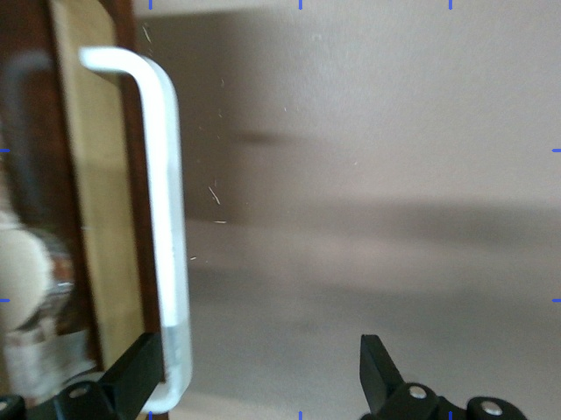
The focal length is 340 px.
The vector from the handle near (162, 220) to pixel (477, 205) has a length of 225mm.
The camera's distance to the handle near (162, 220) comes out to 145mm.
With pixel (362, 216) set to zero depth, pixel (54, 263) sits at -136mm.
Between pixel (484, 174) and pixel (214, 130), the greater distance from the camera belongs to pixel (214, 130).
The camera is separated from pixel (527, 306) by 263mm.
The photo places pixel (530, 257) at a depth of 253mm.
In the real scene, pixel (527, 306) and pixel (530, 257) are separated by 41mm, point to point.
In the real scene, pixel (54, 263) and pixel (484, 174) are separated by 269mm, point to point.
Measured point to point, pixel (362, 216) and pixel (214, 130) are 143mm apart.
